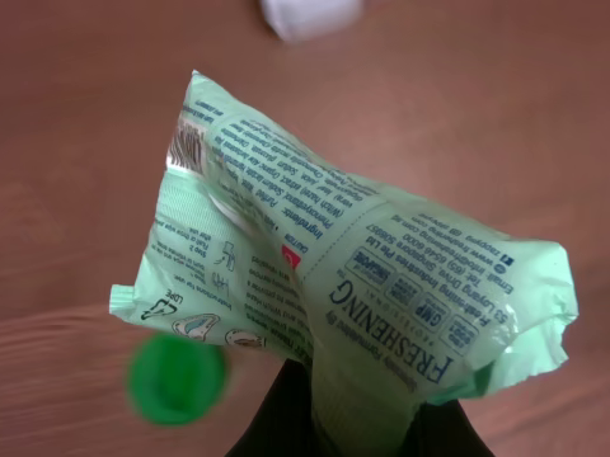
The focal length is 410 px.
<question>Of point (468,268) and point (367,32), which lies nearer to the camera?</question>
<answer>Point (468,268).</answer>
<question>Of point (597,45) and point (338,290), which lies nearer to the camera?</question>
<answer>Point (338,290).</answer>
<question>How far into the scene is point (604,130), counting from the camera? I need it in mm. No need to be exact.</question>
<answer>402 mm.</answer>
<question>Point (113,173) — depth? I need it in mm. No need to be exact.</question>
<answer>411 mm.</answer>
